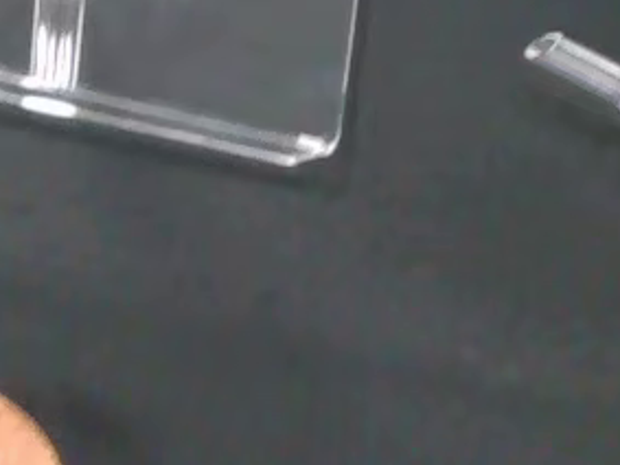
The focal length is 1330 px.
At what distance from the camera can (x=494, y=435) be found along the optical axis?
38.4cm

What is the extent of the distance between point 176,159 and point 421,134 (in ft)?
0.273

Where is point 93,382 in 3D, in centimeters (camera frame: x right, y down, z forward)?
(-5.9, 4.1, 36.5)

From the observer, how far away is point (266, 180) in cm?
41.5

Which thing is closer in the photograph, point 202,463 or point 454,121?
point 202,463

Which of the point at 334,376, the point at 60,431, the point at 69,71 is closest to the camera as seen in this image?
the point at 60,431

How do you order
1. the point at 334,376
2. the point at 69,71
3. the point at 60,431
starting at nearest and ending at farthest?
the point at 60,431, the point at 334,376, the point at 69,71

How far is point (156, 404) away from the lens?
14.40 inches

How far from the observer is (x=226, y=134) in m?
0.421

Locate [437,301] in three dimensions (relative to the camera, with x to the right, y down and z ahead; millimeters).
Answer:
(38, 21, 404)

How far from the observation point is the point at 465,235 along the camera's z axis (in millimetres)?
420

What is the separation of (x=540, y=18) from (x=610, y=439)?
16.4 cm

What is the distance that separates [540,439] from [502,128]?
0.112 meters

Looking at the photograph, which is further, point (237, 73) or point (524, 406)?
point (237, 73)

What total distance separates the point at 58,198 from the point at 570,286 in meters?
0.159

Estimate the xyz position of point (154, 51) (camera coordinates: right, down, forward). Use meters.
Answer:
(-0.051, -0.059, 0.434)

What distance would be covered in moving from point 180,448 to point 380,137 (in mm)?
129

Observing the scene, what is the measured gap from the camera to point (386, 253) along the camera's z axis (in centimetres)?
41.0

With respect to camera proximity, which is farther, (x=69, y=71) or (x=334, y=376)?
(x=69, y=71)

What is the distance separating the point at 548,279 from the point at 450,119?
0.213 feet

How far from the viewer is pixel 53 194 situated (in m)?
0.395

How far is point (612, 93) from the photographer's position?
0.456m

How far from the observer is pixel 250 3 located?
45.5cm
